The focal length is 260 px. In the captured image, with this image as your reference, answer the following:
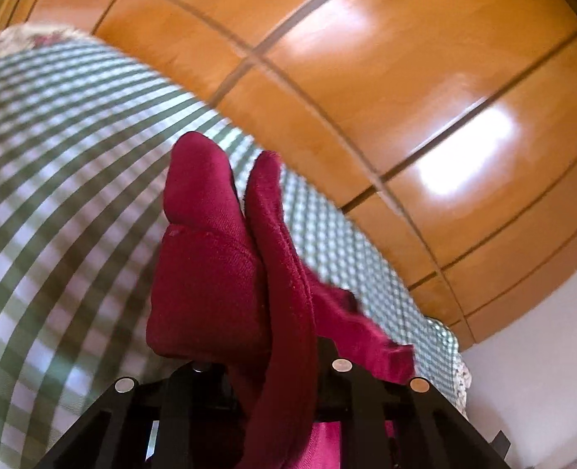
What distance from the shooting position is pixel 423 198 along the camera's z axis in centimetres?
56.7

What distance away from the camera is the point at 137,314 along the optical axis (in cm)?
16.8

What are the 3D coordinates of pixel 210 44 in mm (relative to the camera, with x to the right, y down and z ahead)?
(-147, -385, 394)

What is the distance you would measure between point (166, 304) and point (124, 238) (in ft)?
0.509

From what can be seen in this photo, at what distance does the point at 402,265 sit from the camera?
0.702 meters

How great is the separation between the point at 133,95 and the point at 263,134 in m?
0.281

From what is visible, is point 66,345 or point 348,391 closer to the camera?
point 348,391

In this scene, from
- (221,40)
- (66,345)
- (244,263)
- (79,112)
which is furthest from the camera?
(221,40)

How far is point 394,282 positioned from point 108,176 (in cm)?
66.5

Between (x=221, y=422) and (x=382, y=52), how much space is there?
564mm

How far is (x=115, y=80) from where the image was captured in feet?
0.928

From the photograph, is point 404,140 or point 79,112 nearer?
point 79,112

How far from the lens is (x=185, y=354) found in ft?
0.243

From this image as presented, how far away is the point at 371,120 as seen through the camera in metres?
0.476

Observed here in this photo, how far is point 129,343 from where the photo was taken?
0.493ft

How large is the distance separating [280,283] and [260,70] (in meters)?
0.484

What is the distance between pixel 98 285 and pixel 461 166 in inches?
27.31

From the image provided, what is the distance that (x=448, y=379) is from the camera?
719 millimetres

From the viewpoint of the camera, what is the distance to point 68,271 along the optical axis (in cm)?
13.9

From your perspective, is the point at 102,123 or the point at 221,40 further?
the point at 221,40

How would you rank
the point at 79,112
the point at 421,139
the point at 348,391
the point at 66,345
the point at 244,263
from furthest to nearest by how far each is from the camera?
the point at 421,139
the point at 79,112
the point at 66,345
the point at 244,263
the point at 348,391

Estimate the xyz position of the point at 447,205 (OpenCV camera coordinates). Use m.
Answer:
(0.409, -0.082, 0.569)

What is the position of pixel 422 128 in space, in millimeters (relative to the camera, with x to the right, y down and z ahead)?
(290, -233, 467)
